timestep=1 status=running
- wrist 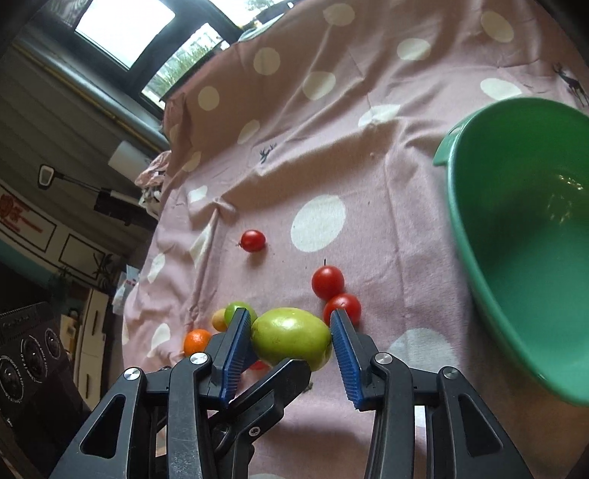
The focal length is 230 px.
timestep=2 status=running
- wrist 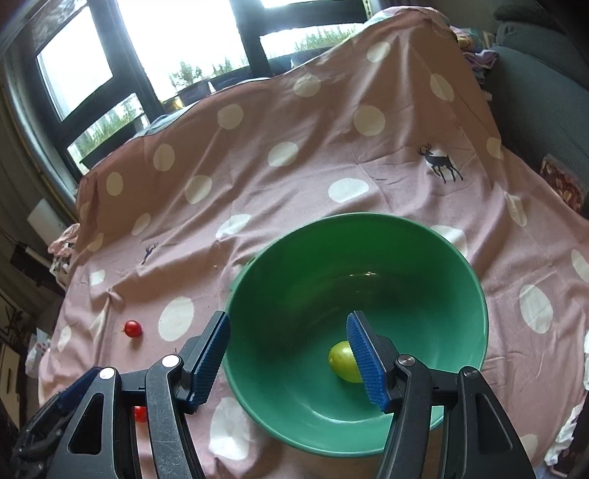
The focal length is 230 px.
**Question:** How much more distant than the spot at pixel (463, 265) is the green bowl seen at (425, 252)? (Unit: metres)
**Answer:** 0.042

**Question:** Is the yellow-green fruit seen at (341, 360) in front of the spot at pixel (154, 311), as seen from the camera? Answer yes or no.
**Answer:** Yes.

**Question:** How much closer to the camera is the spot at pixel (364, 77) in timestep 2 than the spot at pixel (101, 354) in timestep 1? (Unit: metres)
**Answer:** 0.865

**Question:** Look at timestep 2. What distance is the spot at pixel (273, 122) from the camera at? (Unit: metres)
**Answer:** 0.492

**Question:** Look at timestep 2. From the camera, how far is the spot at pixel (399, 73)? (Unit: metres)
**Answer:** 0.370

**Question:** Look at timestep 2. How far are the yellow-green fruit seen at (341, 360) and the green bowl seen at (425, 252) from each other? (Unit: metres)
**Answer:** 0.122

